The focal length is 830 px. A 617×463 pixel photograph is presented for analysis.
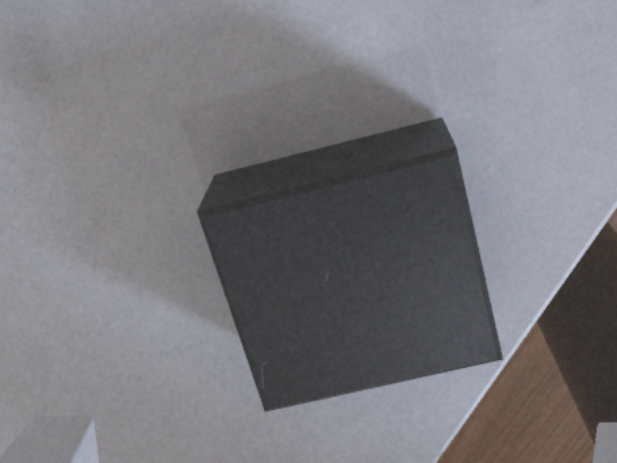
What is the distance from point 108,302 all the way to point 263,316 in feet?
0.17

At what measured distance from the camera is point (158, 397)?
0.736 feet

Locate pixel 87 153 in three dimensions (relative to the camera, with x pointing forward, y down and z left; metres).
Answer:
(0.200, -0.019, 0.053)

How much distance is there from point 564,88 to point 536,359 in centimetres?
110.5

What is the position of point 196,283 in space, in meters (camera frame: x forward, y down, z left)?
(0.212, 0.013, 0.028)

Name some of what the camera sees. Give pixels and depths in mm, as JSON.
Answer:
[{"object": "block", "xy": [352, 266], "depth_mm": 177}]

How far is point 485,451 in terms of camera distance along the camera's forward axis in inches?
51.07

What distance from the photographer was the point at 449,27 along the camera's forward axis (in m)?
0.19

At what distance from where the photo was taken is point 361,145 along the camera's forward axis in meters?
0.19

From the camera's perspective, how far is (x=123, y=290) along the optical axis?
0.21 metres

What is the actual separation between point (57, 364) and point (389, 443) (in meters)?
0.09

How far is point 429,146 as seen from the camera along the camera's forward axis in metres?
0.17

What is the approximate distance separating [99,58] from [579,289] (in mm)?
441

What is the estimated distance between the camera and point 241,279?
0.18 m

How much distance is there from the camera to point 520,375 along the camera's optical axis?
1.25 metres
